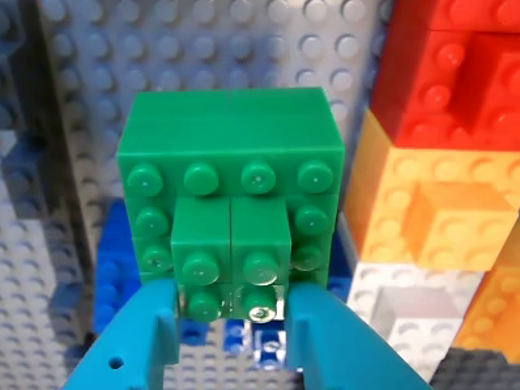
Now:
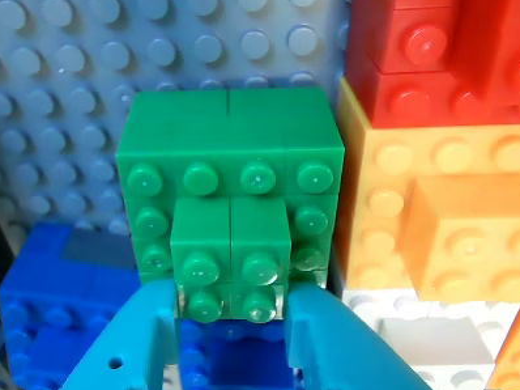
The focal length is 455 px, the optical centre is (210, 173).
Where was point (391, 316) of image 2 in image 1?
[389, 284]
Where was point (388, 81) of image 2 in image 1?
[409, 117]
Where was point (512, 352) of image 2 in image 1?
[473, 316]
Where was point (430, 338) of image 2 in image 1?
[417, 300]
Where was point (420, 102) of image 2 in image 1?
[429, 133]
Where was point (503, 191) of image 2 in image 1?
[477, 195]
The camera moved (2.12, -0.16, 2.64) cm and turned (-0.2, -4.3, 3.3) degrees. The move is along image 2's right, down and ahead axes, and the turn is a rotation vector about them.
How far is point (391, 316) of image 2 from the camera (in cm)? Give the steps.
Match in image 1: (389, 284)
Lens distortion: small
Corrected for the turn = (389, 284) rotated by (0.2, 4.3, -3.3) degrees = (436, 274)
Shift in x = 436 - 391 = 45 px
Pixels from centre = 436 - 210 = 226 px
Depth = (focal length · move right - pixels from centre · move ahead) / shift = (455 · 2.12 - 226 · 2.64) / 45 = (964.6 - 596.64) / 45 = 367.96 / 45 = 8.2 cm
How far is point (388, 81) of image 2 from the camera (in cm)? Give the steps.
Match in image 1: (409, 117)
Lens distortion: small
Corrected for the turn = (409, 117) rotated by (0.2, 4.3, -3.3) degrees = (447, 101)
Shift in x = 447 - 388 = 59 px
Pixels from centre = 447 - 210 = 237 px
Depth = (focal length · move right - pixels from centre · move ahead) / shift = (455 · 2.12 - 237 · 2.64) / 59 = (964.6 - 625.68) / 59 = 338.92 / 59 = 5.7 cm
